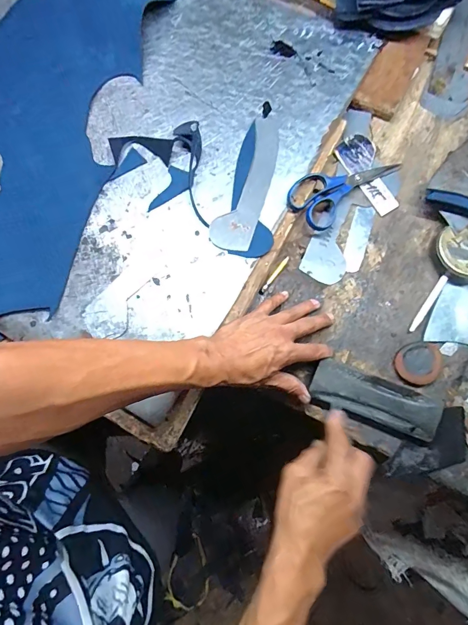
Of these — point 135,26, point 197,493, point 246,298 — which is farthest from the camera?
point 197,493

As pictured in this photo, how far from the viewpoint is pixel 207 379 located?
362mm

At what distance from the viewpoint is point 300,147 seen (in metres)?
0.503

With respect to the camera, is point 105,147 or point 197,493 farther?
point 197,493

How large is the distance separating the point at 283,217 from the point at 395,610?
4.376 ft

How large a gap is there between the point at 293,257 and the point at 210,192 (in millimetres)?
142

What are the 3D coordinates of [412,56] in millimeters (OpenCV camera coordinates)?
(261, -375, 535)

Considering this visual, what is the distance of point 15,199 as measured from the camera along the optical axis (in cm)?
50.0

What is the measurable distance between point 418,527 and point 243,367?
587 mm

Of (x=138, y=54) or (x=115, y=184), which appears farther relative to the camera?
(x=138, y=54)

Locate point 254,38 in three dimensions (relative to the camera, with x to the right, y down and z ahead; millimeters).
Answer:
(31, -417, 555)

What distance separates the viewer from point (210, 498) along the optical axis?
1.261 meters

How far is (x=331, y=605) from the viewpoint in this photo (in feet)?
3.899

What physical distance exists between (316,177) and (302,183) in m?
0.021

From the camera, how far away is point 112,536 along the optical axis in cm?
48.3

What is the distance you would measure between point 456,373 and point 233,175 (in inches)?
15.25

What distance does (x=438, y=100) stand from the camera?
542 millimetres

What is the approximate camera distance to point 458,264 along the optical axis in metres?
0.458

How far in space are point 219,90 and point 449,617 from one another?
154.2cm

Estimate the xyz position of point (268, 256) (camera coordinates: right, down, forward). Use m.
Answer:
(0.044, -0.071, 0.463)

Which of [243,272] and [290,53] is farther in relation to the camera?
[290,53]

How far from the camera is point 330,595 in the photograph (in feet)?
3.909

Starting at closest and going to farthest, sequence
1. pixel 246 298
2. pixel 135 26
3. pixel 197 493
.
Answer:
1. pixel 246 298
2. pixel 135 26
3. pixel 197 493
